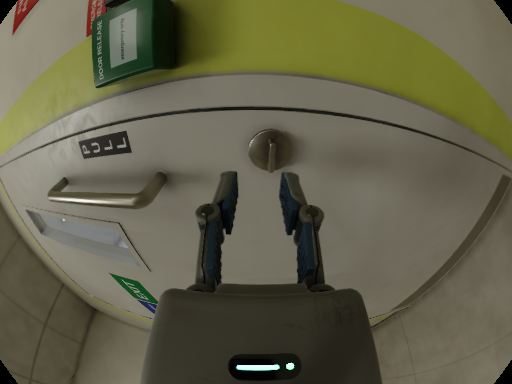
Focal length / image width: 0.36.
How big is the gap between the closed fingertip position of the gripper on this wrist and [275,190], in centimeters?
9.1

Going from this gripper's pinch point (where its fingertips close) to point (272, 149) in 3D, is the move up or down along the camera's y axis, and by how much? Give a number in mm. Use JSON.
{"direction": "up", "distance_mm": 42}

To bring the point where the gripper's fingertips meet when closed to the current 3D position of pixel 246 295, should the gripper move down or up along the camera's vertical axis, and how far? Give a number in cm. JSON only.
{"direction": "down", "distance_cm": 3.1}

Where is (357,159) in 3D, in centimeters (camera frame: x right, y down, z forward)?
(12.2, -3.9, 19.7)

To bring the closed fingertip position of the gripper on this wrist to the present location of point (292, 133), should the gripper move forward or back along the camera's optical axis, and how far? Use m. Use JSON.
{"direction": "forward", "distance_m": 0.046}

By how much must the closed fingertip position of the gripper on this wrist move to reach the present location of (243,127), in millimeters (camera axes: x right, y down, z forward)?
(-15, -68, 43)

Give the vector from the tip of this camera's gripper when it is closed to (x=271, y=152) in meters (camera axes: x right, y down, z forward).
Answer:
(0.012, -0.040, 0.034)

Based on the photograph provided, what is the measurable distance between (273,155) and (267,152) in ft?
0.056

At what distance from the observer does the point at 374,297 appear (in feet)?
1.591

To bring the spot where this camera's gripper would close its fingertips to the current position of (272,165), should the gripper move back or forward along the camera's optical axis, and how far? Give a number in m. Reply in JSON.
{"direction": "forward", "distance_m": 0.042}

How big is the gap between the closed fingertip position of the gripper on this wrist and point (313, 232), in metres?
0.056

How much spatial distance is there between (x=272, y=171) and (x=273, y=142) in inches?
1.17

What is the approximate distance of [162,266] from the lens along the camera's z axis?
344 millimetres

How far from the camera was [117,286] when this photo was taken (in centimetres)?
47.8

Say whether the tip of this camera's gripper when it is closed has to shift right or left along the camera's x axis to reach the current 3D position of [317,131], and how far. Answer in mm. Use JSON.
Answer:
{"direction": "right", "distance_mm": 62}

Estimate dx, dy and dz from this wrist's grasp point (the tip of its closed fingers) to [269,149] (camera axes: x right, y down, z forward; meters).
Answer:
(0.010, -0.042, 0.033)

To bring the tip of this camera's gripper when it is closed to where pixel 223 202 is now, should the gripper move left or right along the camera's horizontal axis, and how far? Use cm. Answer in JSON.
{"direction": "left", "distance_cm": 2.3}

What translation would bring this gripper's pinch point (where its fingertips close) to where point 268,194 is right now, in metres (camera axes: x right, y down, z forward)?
(0.013, 0.001, 0.092)

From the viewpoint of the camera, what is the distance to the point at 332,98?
15.5 cm
